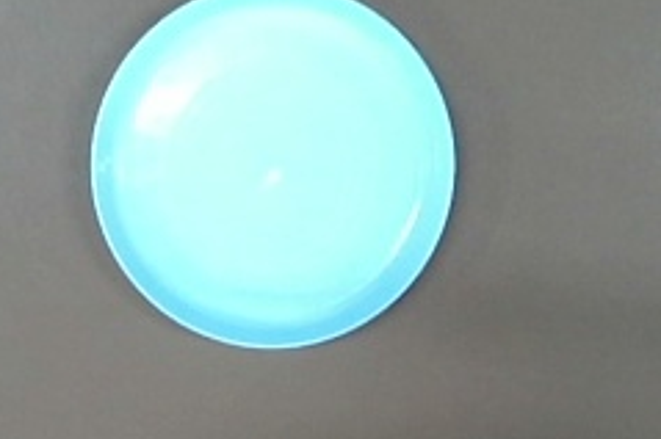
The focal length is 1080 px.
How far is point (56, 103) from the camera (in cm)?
56.1
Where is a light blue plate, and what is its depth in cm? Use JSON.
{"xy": [275, 144], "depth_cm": 55.7}
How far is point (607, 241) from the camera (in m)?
0.571
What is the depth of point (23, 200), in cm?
56.9
